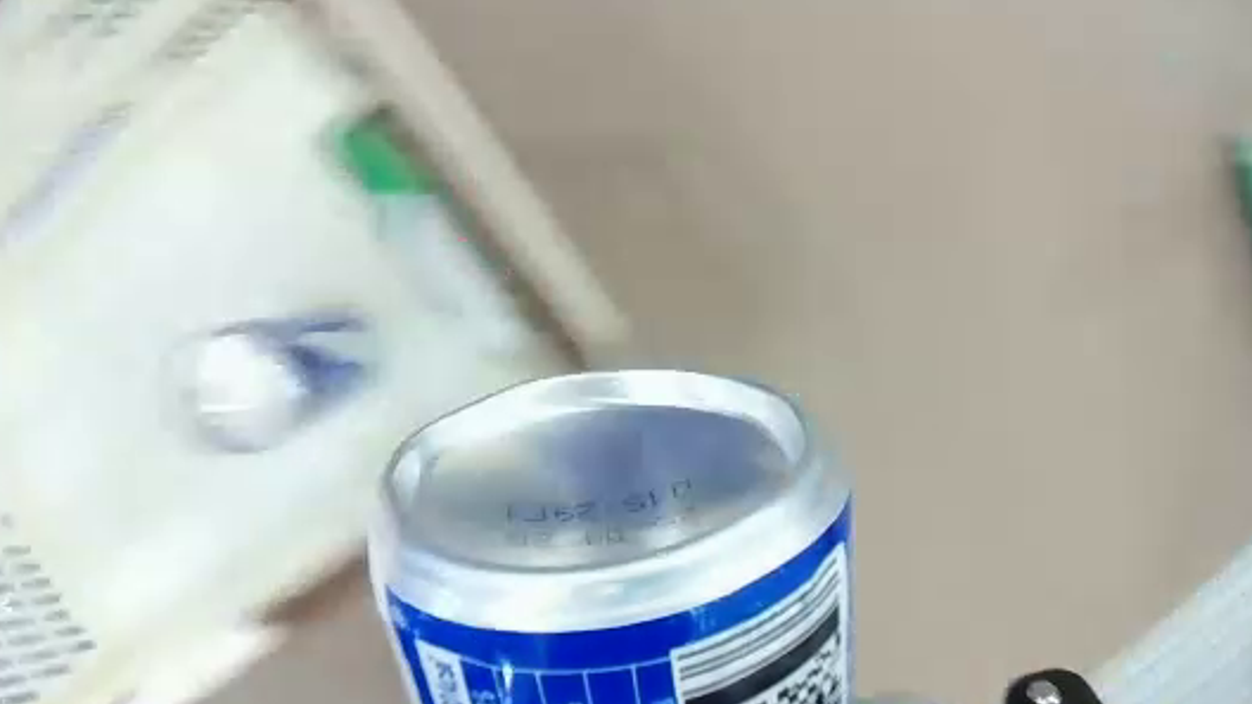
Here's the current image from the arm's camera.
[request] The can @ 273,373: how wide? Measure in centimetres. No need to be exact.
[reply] I'd say 6 centimetres.
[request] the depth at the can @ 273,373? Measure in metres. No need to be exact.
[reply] About 0.44 metres from the camera.
